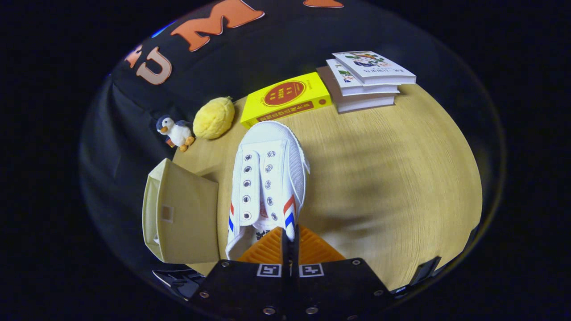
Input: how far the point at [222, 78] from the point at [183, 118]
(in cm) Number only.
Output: 48.4
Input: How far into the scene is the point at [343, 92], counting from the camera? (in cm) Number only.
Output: 27.2
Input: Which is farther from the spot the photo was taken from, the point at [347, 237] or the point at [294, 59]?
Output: point at [294, 59]
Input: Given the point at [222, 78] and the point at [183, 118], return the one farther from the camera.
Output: point at [183, 118]
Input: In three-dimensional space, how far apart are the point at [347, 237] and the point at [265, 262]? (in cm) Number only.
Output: 17.1
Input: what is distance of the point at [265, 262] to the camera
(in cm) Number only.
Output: 7.6
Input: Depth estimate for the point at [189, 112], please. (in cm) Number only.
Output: 70.1
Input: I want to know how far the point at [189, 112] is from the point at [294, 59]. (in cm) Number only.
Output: 71.4
